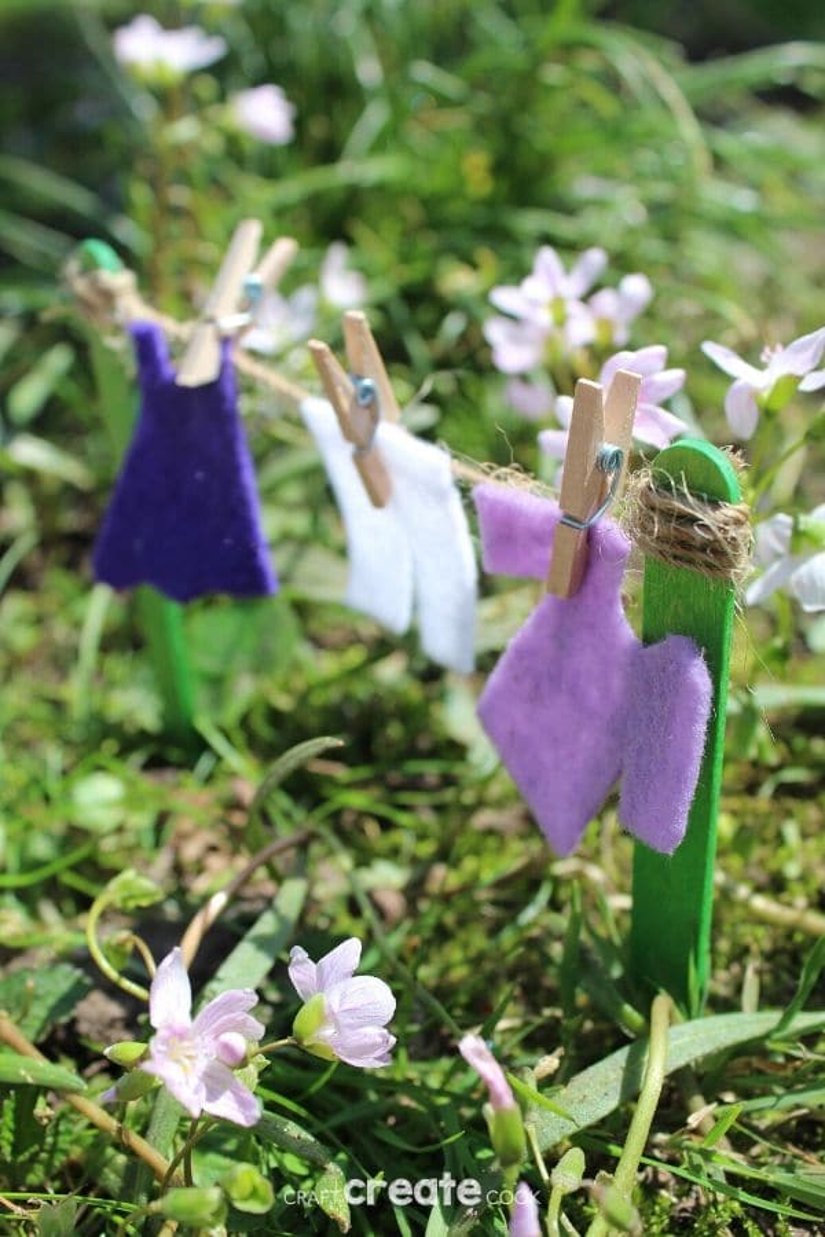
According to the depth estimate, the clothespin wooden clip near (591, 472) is 20.3 cm from the camera.
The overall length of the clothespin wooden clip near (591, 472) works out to 2.4 cm.
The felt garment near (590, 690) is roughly 2.5 cm across.
